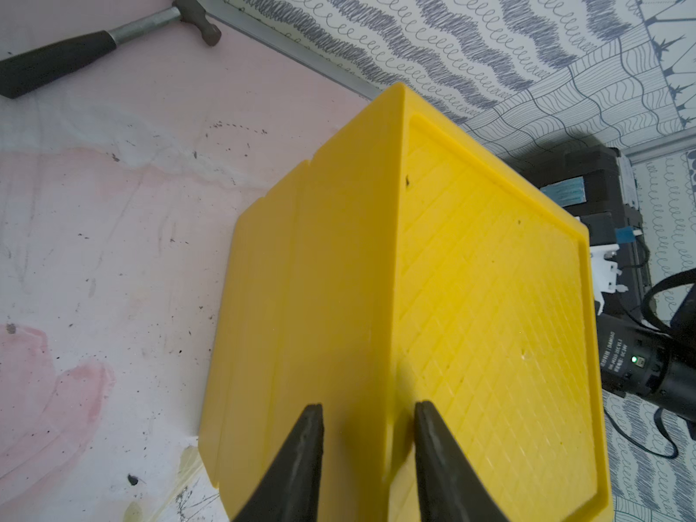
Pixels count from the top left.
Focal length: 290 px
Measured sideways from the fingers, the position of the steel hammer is 0.22m left.
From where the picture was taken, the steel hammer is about 0.22m away.
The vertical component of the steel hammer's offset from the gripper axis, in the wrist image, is 0.12m up.
